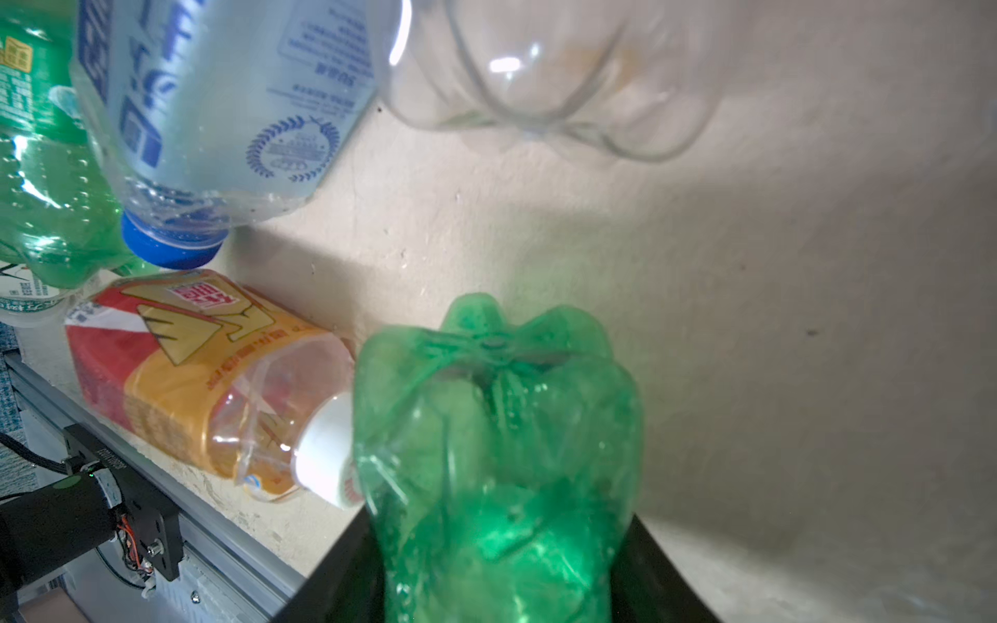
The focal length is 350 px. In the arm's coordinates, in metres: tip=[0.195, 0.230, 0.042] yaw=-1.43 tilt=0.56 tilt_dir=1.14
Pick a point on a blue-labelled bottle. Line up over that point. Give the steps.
Blue-labelled bottle: at (223, 92)
Going straight down, the gripper lands at: (488, 509)
Offset right in the image: about -0.062 m
Offset up in the image: about 0.101 m
Image right, in the arm's axes = (cos(yaw), sin(yaw)) = (cos(-1.43), sin(-1.43)) = (0.140, -0.990)
Image up, in the arm's axes = (-sin(yaw), cos(yaw)) = (0.990, 0.140)
Move = offset right * image right + offset up * image up = -0.062 * (0.140, -0.990) + 0.101 * (0.990, 0.140) = (0.091, 0.076) m
Target = tip + move = (0.195, 0.230) + (0.091, 0.076) = (0.286, 0.306) m
Length of the move = sqrt(0.091^2 + 0.076^2) = 0.119 m
Lined up already (within 0.02 m)? 0.119 >= 0.02, so no
